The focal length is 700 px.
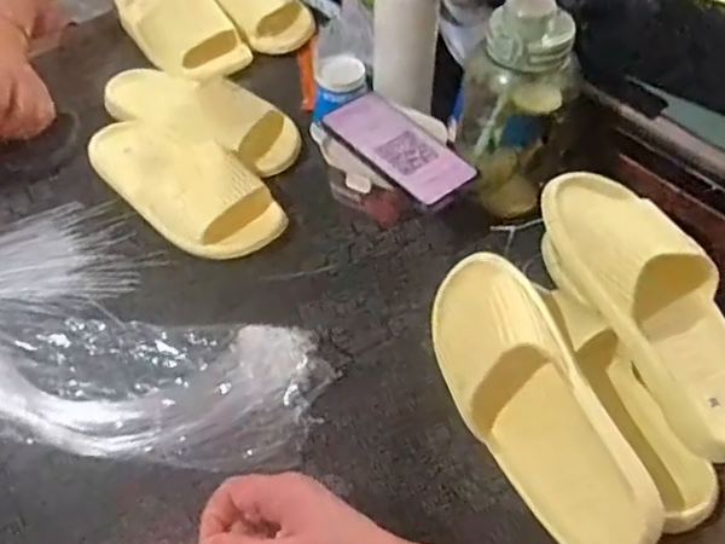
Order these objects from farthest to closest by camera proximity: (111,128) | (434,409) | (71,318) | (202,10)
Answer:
1. (202,10)
2. (111,128)
3. (71,318)
4. (434,409)

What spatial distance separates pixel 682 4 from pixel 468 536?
54.6cm

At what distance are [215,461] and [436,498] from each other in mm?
176

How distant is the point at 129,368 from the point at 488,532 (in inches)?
13.02

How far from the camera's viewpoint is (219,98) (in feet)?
2.57

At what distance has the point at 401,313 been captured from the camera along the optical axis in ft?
2.12

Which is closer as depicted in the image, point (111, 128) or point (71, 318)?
point (71, 318)

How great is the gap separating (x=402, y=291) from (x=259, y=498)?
270 mm

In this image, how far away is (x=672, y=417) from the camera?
53.1cm

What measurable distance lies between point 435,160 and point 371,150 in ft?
0.20

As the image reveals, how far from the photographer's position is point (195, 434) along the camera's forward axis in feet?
1.83

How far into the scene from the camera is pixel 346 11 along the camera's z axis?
91.0 cm

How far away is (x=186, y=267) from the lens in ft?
2.28

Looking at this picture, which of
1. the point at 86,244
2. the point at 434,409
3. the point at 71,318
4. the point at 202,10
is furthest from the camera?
the point at 202,10

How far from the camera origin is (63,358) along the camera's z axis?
24.15 inches

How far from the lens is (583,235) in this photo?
0.57 meters

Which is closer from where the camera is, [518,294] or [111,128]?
[518,294]

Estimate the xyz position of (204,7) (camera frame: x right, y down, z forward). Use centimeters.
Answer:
(-20.0, -33.5, 89.4)

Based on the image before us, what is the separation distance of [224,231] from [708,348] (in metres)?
0.44

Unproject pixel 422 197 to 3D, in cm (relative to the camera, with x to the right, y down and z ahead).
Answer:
(5.5, -6.9, 65.0)

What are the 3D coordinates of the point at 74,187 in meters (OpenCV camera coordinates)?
(-0.310, -0.090, 0.757)

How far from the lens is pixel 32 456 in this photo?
560 mm
